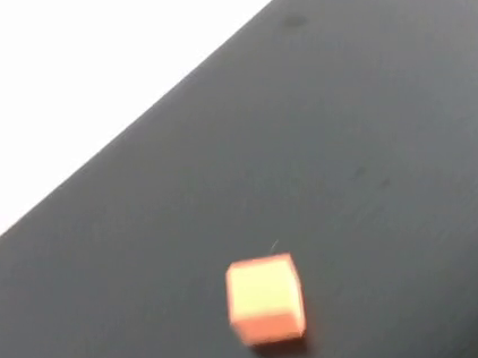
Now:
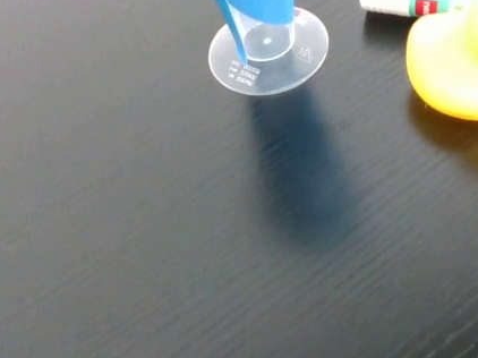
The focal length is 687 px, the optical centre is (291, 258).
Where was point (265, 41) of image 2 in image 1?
out of view
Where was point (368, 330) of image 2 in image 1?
out of view
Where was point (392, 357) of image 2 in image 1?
out of view
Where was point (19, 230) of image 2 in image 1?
out of view
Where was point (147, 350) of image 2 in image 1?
out of view
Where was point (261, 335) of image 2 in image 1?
out of view
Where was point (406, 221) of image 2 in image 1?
out of view
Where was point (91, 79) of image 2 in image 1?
out of view
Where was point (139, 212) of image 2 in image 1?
out of view
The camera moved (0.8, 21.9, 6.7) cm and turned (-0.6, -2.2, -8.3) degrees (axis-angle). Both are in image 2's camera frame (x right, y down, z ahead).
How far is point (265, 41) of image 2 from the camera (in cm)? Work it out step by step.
Match in image 1: out of view, so can't triangulate
Estimated depth ~ 27.7 cm
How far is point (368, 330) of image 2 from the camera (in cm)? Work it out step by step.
Match in image 1: out of view, so can't triangulate
Estimated depth ~ 21.7 cm
